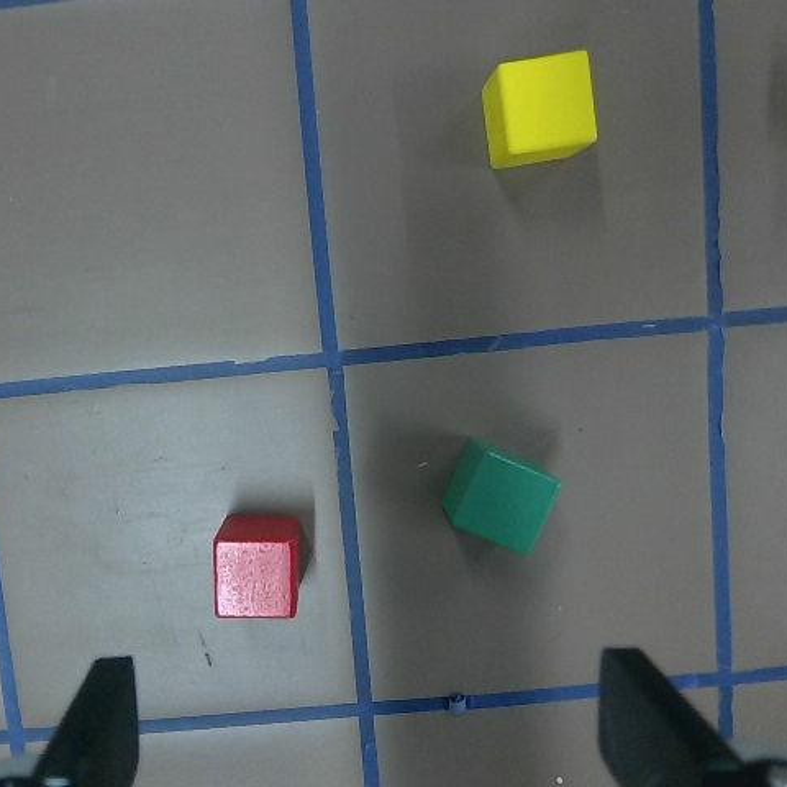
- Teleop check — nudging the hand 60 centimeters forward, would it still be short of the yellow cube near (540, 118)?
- no
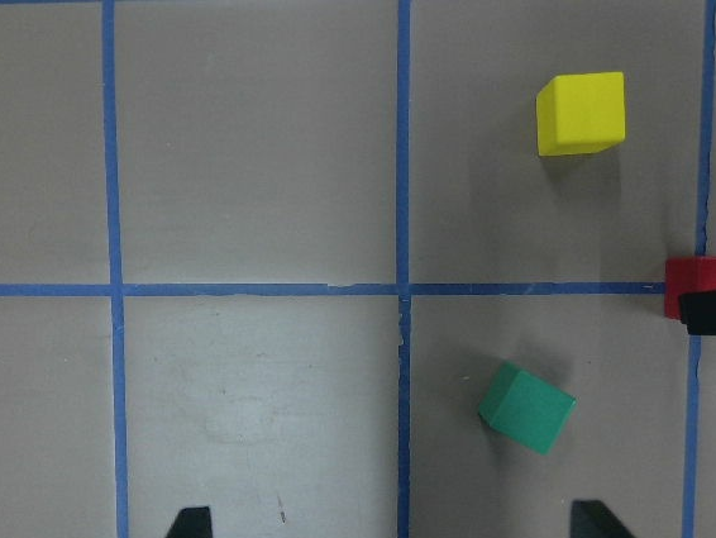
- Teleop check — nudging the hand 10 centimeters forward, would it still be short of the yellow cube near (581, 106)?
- yes
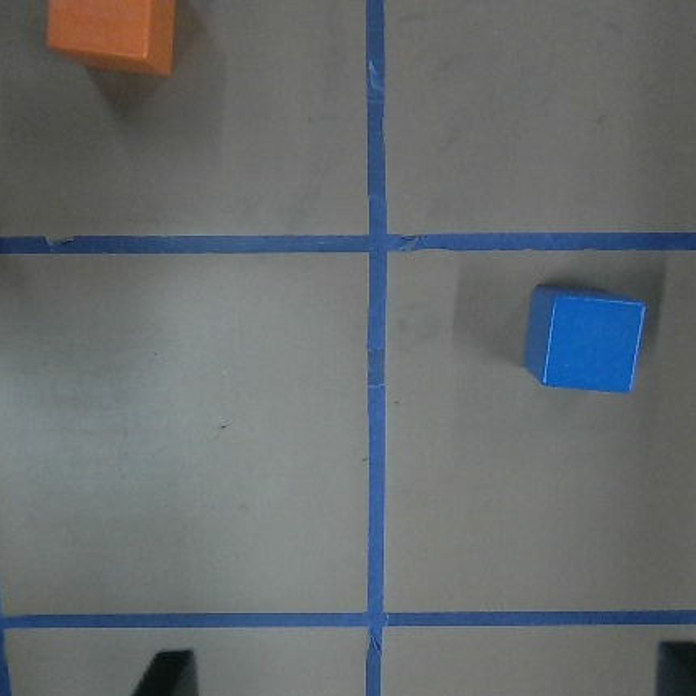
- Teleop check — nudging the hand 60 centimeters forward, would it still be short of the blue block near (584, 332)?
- no
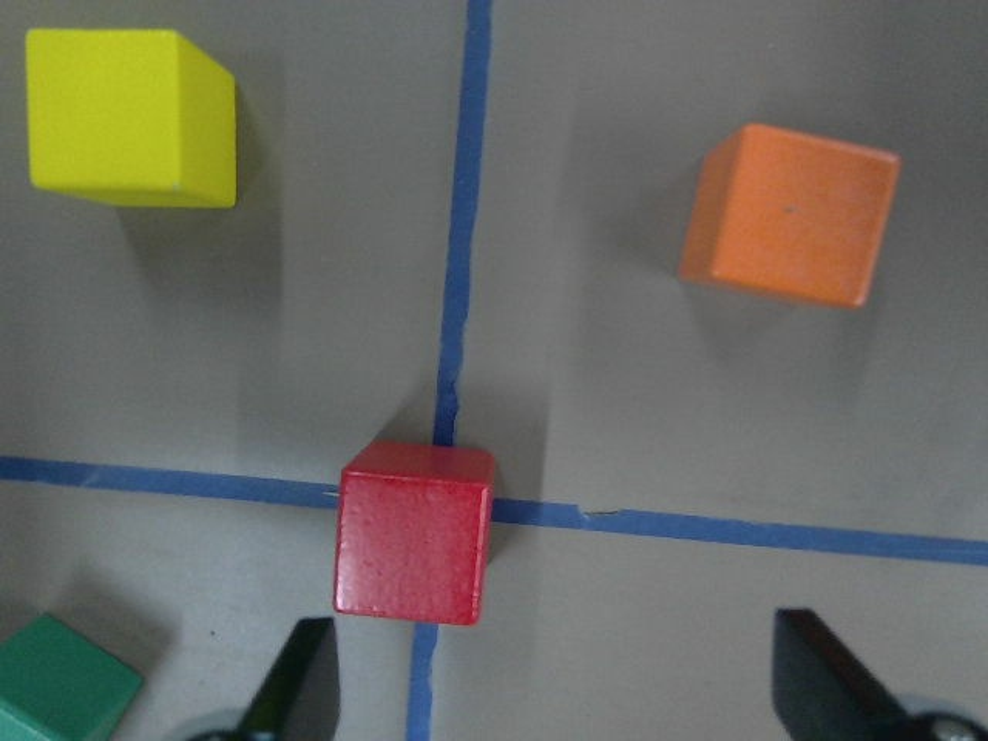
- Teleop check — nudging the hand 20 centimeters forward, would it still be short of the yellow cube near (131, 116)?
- no
